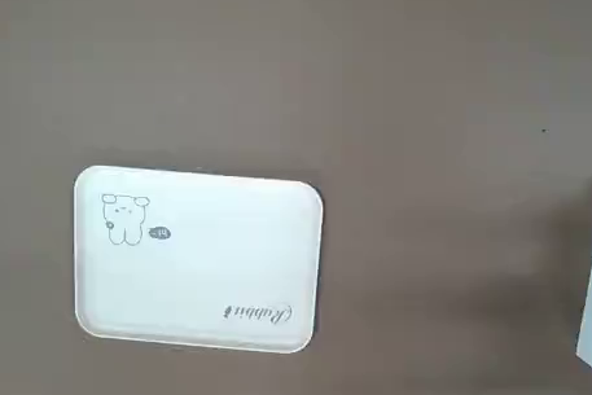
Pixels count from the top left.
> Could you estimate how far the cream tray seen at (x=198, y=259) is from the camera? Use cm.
around 63.9 centimeters
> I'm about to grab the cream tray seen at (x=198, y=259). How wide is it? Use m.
around 0.222 meters
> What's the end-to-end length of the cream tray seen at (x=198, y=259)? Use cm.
around 31.3 centimeters
